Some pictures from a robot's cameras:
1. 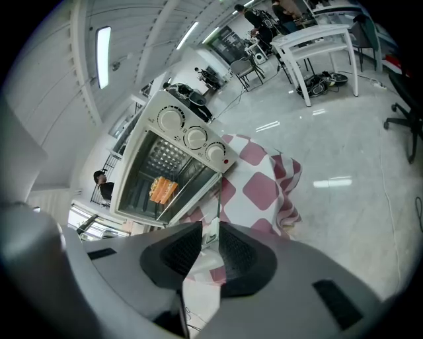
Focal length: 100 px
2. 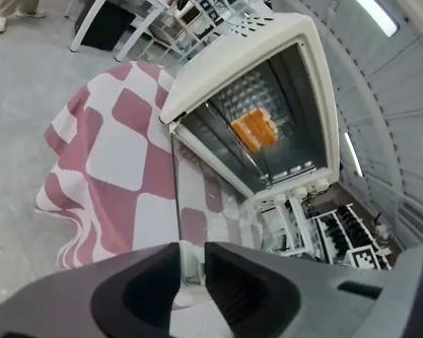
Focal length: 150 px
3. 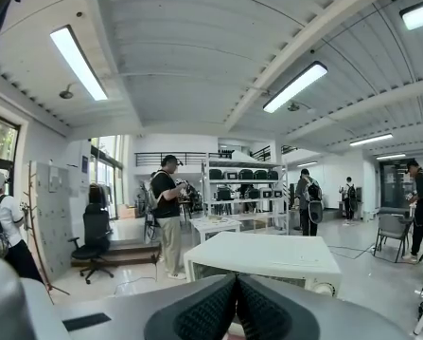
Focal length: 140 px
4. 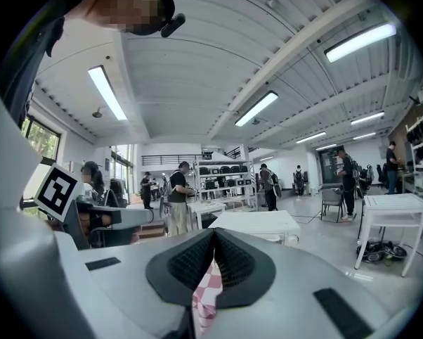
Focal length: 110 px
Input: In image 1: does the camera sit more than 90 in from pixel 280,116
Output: no
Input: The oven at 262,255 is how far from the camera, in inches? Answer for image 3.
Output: 12.7
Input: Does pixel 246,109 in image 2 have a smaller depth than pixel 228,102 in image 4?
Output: yes
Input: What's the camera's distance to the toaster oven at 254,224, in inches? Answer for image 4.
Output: 17.4
